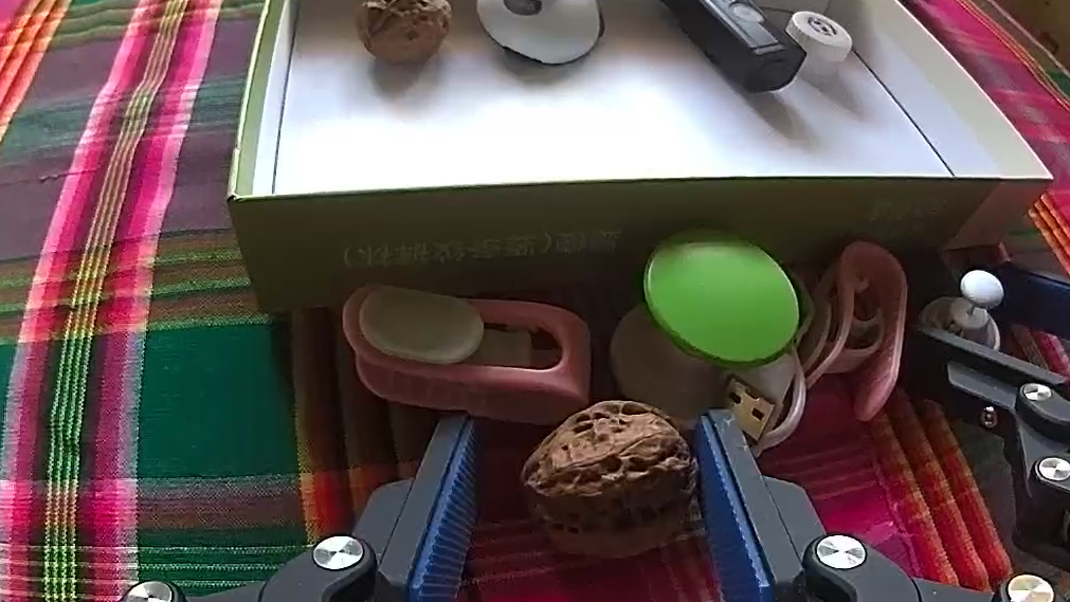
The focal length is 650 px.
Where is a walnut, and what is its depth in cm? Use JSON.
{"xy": [610, 475], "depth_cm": 10.4}
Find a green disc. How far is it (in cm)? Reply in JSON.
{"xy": [721, 297], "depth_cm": 12.7}
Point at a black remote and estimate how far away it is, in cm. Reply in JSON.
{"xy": [729, 22], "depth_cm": 21.4}
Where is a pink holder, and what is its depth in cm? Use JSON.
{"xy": [470, 359], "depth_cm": 11.8}
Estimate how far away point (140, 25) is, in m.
0.191
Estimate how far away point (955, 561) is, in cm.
12.8
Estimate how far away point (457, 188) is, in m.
0.119
